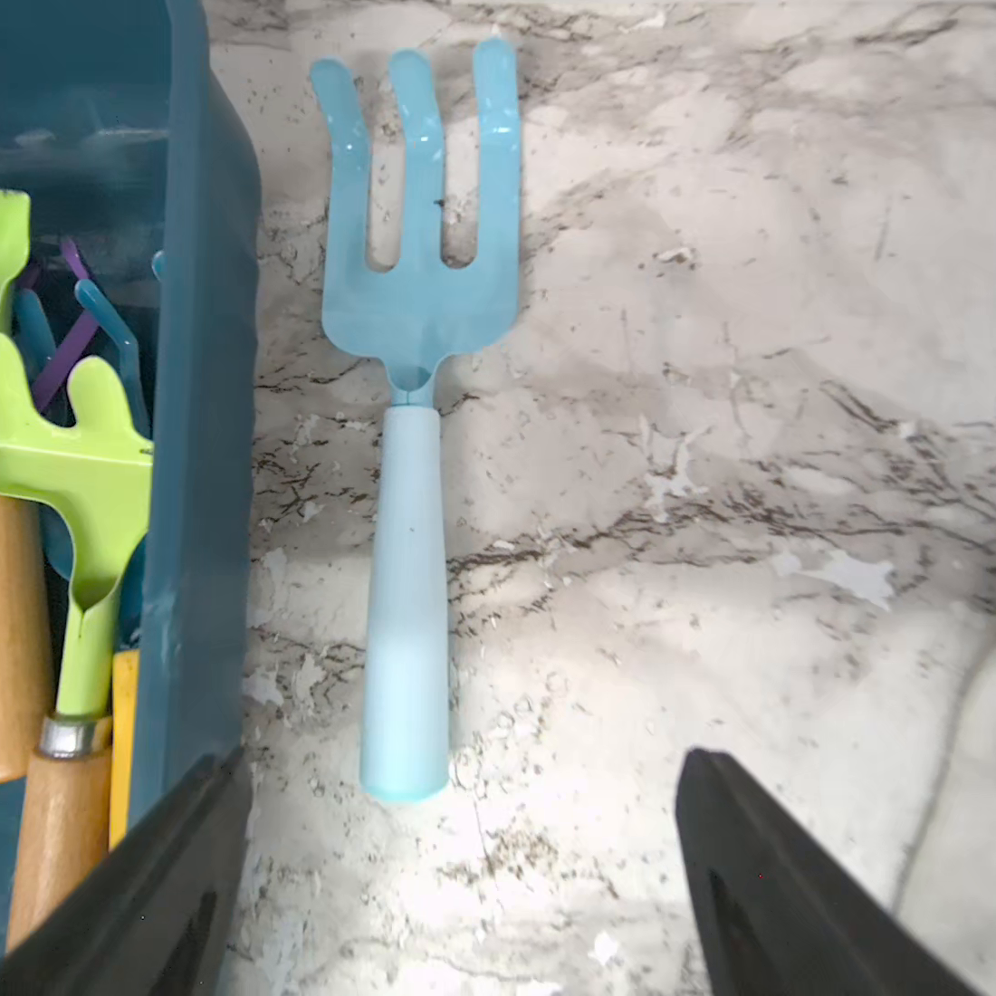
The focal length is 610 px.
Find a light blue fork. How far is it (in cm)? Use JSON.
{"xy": [434, 311], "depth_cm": 19.3}
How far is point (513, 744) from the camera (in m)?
0.180
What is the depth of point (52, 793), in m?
0.164
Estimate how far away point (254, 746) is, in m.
0.191
